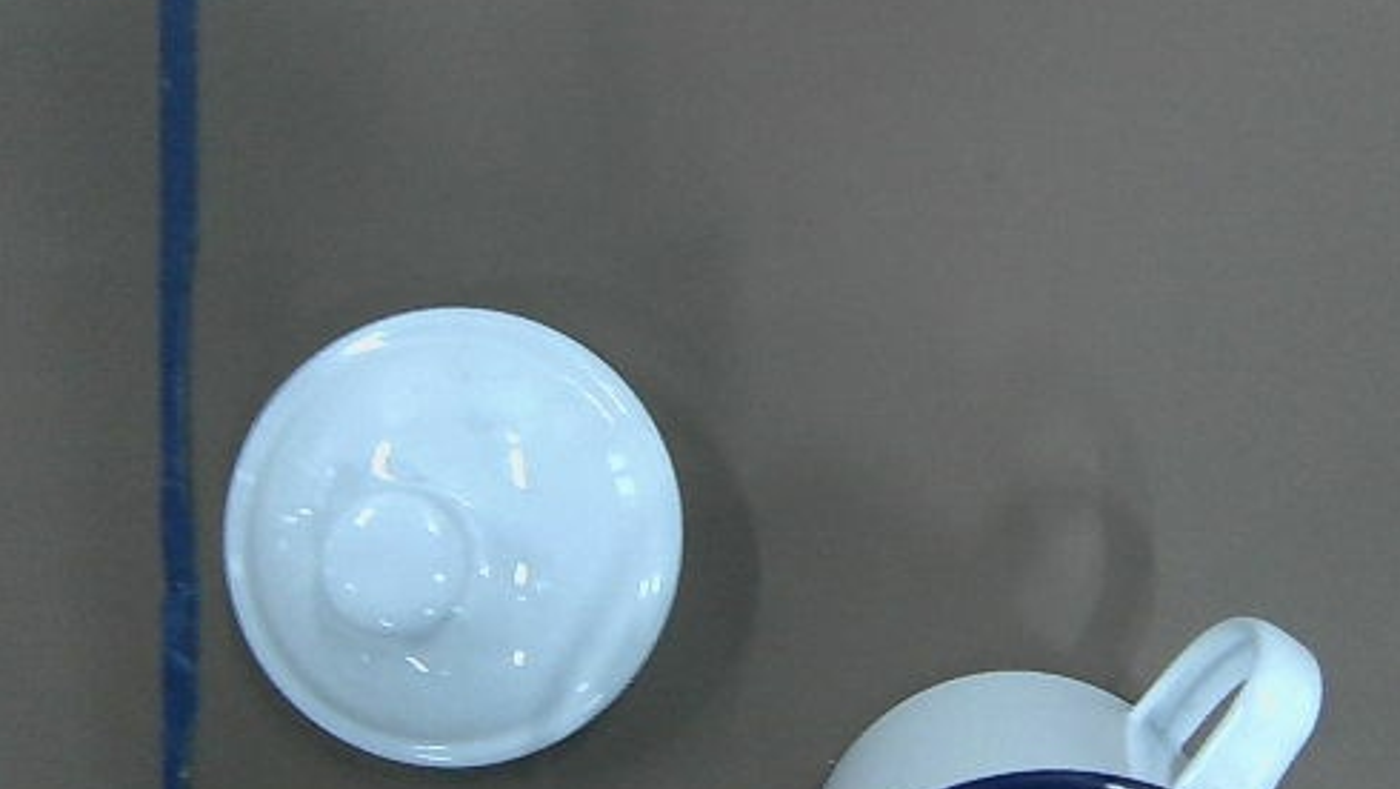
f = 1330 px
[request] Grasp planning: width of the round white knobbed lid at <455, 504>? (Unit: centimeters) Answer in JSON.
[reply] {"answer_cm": 10.4}
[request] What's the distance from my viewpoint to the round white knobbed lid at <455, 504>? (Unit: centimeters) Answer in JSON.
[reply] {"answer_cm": 29.6}
